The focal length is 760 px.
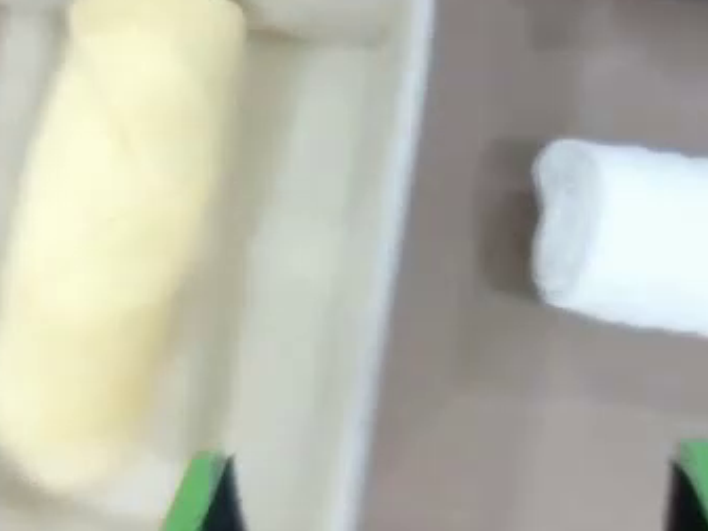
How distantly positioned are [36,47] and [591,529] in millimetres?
389

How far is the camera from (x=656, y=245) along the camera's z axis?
31.7 centimetres

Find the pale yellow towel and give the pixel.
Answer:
(119, 220)

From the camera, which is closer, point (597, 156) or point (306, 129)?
point (597, 156)

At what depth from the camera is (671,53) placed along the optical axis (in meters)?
0.39

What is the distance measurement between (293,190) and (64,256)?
0.402 ft

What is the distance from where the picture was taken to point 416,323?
380 mm

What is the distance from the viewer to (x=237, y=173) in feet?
1.22

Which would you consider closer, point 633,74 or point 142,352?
point 142,352

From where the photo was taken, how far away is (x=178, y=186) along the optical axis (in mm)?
309

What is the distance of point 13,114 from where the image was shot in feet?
1.19

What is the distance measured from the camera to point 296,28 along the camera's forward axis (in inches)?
14.17

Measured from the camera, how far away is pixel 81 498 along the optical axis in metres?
0.36

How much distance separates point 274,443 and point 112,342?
106 millimetres

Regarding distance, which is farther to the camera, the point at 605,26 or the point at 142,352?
the point at 605,26

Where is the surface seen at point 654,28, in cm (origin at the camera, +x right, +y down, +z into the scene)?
(16.4, -13.2, 38.6)

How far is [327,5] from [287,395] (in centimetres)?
18.7

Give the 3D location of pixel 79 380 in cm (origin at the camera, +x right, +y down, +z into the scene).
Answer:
(-11.4, 4.7, 30.0)
